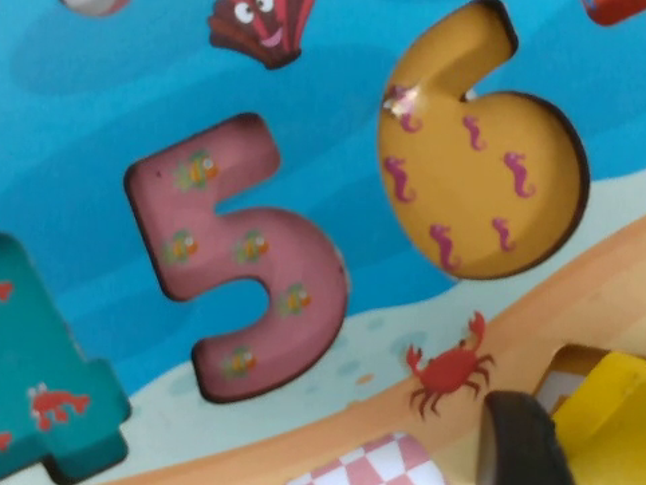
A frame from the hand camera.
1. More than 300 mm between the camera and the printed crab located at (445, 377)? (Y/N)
N
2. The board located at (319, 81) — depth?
The board located at (319, 81) appears at a camera distance of 110 mm.
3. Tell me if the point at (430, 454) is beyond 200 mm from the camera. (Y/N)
N
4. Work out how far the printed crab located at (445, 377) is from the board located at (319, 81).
The actual distance between the printed crab located at (445, 377) and the board located at (319, 81) is close to 45 mm.
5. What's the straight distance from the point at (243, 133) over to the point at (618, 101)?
Straight-line distance, the point at (243, 133) to the point at (618, 101): 52 mm.
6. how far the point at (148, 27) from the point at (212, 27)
The straight-line distance between the point at (148, 27) and the point at (212, 27) is 8 mm.
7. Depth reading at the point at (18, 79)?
The distance from the camera to the point at (18, 79) is 109 mm.
